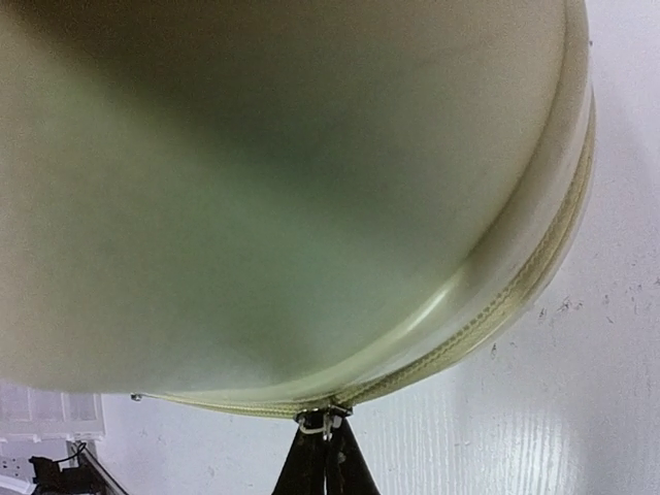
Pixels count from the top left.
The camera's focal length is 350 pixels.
[request] Report the depth value at the point at column 244, row 482.
[reply] About 0.262 m.
[request] What depth does the camera see the point at column 586, row 473 at?
[reply] About 0.116 m.
[request] Compare the depth of the point at column 294, row 393 and the point at column 499, row 430. Which is farther?
[reply] The point at column 499, row 430.
[request] Depth of the point at column 603, row 369 from the viewer?
[reply] About 0.123 m.
[request] Depth reading at the point at column 168, row 432?
[reply] About 0.354 m.
[request] How far away does the point at column 438, row 474 sit from the point where this was shot?
[reply] About 0.166 m.
